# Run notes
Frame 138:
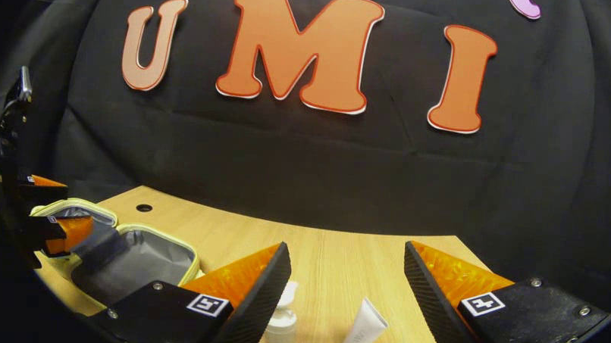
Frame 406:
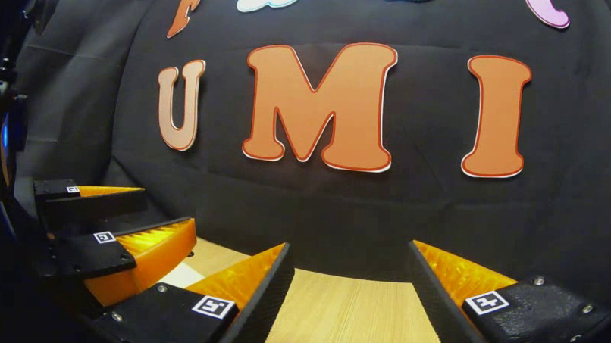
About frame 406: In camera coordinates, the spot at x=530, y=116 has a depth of 13 inches.
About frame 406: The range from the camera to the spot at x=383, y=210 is 19 inches.
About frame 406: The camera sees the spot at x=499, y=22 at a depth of 12 inches.
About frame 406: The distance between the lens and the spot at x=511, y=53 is 13 inches.
